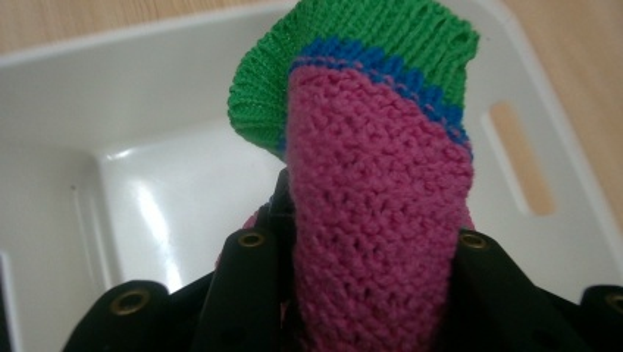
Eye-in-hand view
Determine whether the bin floor located at (160, 198) is positioned at a distance of less than 20 in from the camera. Answer yes or no.
=> yes
The knitted cloth located at (368, 198) — depth (inches)?
=> 2.6 in
How much distance separates the camera from the spot at (257, 247) (inches)?
=> 2.8 in
Need depth of the spot at (307, 338) from the camera. Report lengths in inches.
=> 2.6 in
Which object lies further away from the lens, the spot at (156, 264) or the spot at (575, 31)?
=> the spot at (575, 31)
For the spot at (557, 19) and the spot at (80, 24), which is farther from the camera?
=> the spot at (557, 19)
